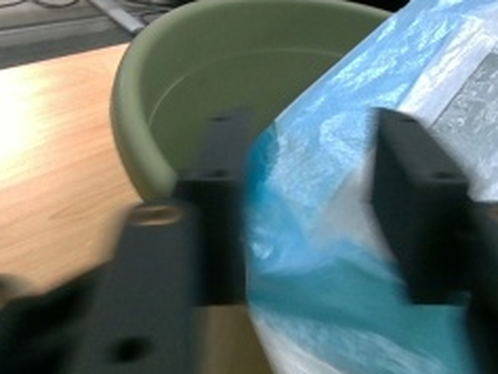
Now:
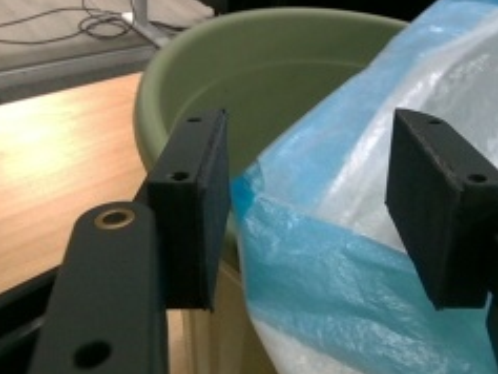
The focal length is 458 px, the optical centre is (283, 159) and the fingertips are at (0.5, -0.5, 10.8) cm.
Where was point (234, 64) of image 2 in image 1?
[212, 50]
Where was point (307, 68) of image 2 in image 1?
[288, 56]
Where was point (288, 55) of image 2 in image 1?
[268, 43]
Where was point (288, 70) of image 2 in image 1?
[268, 58]
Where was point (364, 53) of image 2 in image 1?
[345, 43]
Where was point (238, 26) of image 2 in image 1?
[217, 11]
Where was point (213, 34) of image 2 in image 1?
[192, 19]
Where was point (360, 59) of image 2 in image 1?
[341, 50]
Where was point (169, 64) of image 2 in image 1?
[148, 49]
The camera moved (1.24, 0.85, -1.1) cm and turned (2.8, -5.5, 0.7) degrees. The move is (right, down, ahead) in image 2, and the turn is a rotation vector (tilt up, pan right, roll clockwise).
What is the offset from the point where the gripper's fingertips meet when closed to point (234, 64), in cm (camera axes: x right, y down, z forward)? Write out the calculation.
Same point in image 1: (212, 50)
Lens distortion: small
Corrected for the turn = (212, 50) rotated by (-2.8, 5.5, -0.7) degrees = (256, 75)
Shift in x = 256 - 234 = 22 px
Pixels from centre = 256 - 283 = -27 px
Depth = (focal length × move right - pixels from centre × move ahead) / shift = (458 × 1.24 - (-27) × (-1.1)) / 22 = (567.92 - 29.7) / 22 = 538.22 / 22 = 24.5 cm
Right of the camera = (x - centre x) × depth / focal length = (234 - 283) × 24.5 / 458 = -2.6 cm
Down from the camera = (y - centre y) × depth / focal length = (64 - 159) × 24.5 / 458 = -5.1 cm
From the fingertips = (right, down, depth) - fingertips = (-2.6, -5.1, 24.5) - (0.5, -0.5, 10.8) = (-3.1, -4.6, 13.7) cm
Between the fingers? no
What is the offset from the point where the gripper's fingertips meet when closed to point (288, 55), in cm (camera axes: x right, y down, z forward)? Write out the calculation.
Same point in image 1: (268, 43)
Lens distortion: small
Corrected for the turn = (268, 43) rotated by (-2.8, 5.5, -0.7) degrees = (311, 66)
Shift in x = 311 - 288 = 23 px
Pixels from centre = 311 - 283 = 28 px
Depth = (focal length × move right - pixels from centre × move ahead) / shift = (458 × 1.24 - 28 × (-1.1)) / 23 = (567.92 - (-30.8)) / 23 = 598.72 / 23 = 26.0 cm
Right of the camera = (x - centre x) × depth / focal length = (288 - 283) × 26.0 / 458 = 0.3 cm
Down from the camera = (y - centre y) × depth / focal length = (55 - 159) × 26.0 / 458 = -5.9 cm
From the fingertips = (right, down, depth) - fingertips = (0.3, -5.9, 26.0) - (0.5, -0.5, 10.8) = (-0.2, -5.4, 15.2) cm
Between the fingers? no
